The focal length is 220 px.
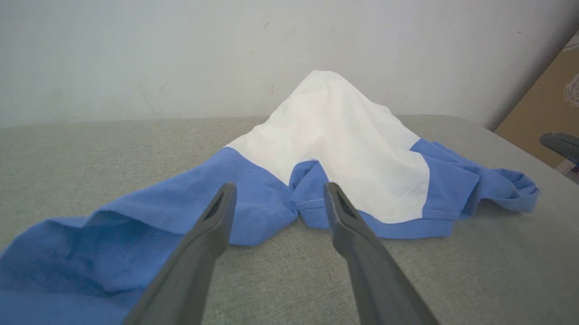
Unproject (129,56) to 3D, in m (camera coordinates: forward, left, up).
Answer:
(0.394, 0.283, 0.180)

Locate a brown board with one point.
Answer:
[547, 113]

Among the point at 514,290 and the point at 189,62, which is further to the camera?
the point at 189,62

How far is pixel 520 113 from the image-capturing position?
83.4 cm

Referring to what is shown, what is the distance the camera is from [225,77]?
0.473 metres

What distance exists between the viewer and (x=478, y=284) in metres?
0.191

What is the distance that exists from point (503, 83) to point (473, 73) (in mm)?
217

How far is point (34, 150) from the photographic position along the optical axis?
0.789 feet

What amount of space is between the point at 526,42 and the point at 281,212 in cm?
104.8

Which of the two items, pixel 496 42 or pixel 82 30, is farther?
pixel 496 42

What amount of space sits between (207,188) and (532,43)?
113.2 cm

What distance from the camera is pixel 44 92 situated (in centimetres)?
38.3

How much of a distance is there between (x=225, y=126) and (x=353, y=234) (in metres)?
0.292

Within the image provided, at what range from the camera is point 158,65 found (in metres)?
0.419

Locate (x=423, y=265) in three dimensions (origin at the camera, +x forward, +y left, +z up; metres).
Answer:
(0.195, -0.121, -0.097)

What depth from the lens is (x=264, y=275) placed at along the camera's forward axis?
16.6 centimetres

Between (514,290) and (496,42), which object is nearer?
(514,290)

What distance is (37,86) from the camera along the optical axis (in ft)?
1.230
